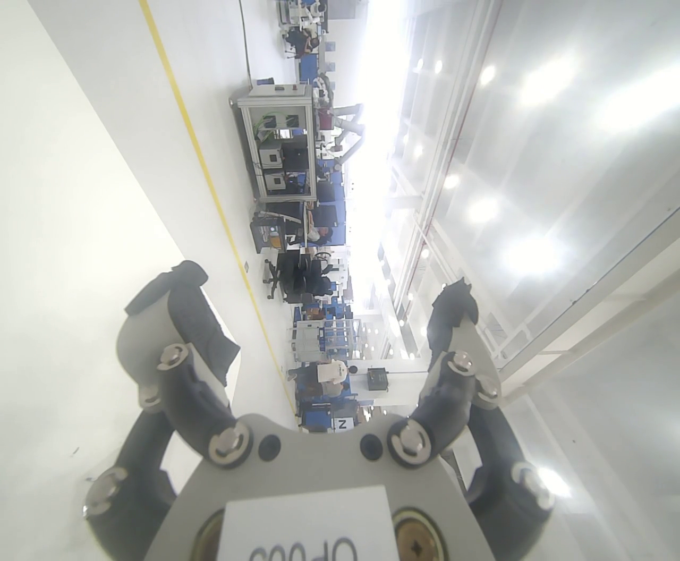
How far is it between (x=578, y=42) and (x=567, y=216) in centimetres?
203.1

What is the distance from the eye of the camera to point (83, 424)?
0.328m

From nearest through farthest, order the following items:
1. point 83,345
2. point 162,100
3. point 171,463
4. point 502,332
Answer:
point 83,345 → point 171,463 → point 162,100 → point 502,332

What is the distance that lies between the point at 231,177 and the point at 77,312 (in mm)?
2602

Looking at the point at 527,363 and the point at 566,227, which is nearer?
the point at 566,227

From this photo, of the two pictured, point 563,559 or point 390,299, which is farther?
point 390,299

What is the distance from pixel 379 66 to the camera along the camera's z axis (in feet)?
17.503

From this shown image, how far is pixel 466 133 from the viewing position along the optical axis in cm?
460.2

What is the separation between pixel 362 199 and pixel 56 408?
244.91 inches

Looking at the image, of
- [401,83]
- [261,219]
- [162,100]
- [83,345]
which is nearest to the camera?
[83,345]

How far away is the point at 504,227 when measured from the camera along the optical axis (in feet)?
13.403

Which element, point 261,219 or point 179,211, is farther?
point 261,219

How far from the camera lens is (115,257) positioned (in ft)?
1.276

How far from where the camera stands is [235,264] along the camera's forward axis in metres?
2.582

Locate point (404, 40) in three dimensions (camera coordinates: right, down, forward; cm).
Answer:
(167.2, -516.4, 513.5)

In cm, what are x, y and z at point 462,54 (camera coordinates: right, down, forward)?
(239.9, -396.8, 418.9)

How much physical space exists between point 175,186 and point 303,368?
4867 mm

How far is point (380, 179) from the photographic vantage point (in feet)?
20.054

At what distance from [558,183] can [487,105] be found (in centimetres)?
195.0

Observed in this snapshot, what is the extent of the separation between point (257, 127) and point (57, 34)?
2.110 m

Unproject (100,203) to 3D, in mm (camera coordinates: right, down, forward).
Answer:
(-350, -116, 366)

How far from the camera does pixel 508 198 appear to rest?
396.1 centimetres

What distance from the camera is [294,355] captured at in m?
5.678
